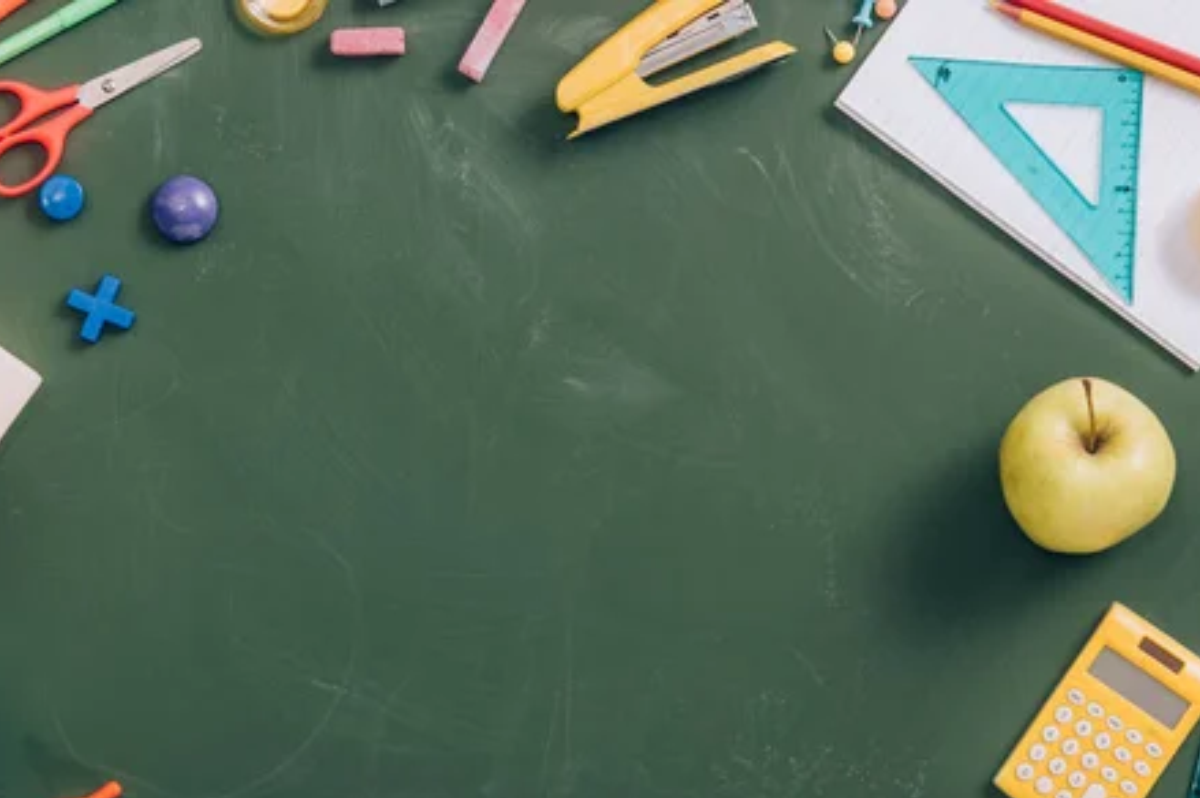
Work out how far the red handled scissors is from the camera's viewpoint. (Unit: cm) 108.0
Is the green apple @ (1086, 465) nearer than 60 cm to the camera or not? Nope
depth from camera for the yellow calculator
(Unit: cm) 108.6
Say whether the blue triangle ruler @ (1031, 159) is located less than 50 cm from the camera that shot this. Nope
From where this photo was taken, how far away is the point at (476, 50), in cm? 108.0
